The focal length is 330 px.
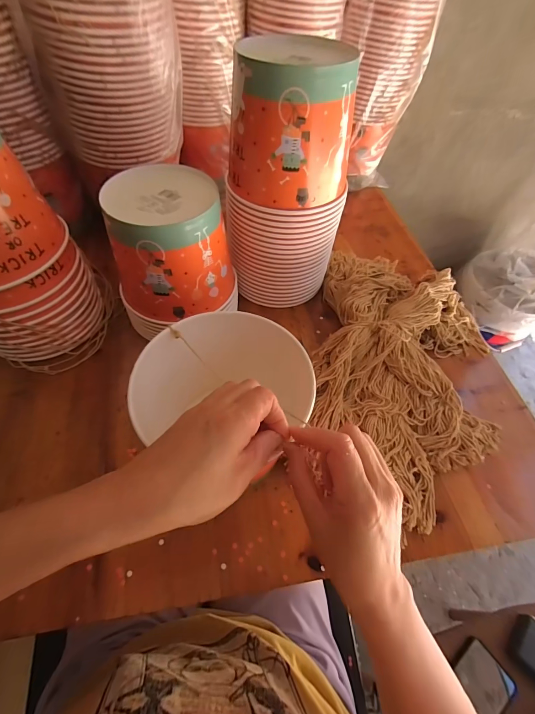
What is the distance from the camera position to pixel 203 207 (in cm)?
37.8

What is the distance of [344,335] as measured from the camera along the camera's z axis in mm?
445

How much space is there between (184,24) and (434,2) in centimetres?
39.8

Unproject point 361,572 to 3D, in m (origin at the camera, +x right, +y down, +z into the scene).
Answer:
(0.063, 0.143, 0.220)

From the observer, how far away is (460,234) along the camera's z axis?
1.163 m

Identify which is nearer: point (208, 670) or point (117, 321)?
point (208, 670)

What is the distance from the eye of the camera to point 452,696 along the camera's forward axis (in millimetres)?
235

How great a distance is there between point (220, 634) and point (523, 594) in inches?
38.54

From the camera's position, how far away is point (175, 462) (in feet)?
0.646

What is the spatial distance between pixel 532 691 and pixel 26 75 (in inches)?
44.13

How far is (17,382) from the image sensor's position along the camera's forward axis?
431mm

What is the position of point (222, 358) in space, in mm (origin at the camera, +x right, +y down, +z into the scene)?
(-46, 1, 335)

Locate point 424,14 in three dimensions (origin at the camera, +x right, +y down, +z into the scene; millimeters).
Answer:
(256, -557, 537)

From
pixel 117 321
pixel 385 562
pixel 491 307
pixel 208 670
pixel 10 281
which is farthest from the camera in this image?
pixel 491 307

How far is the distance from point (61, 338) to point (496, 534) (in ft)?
1.883

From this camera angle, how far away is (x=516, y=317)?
3.365ft

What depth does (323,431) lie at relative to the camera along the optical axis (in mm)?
236

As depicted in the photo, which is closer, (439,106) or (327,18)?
(327,18)

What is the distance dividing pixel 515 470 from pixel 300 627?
1.115 ft

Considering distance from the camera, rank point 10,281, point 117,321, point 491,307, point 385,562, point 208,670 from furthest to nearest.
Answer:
point 491,307, point 117,321, point 10,281, point 208,670, point 385,562

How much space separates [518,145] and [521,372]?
84.6cm

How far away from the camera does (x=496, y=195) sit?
1.048m

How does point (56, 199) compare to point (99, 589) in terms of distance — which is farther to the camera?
point (56, 199)
